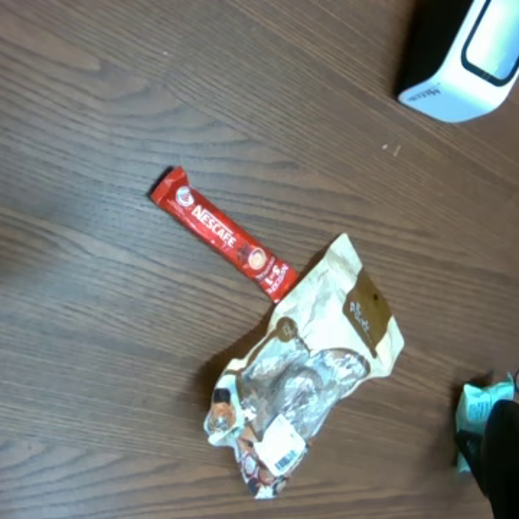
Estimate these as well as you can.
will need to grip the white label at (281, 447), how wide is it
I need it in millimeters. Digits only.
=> 39
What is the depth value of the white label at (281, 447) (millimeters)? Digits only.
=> 417
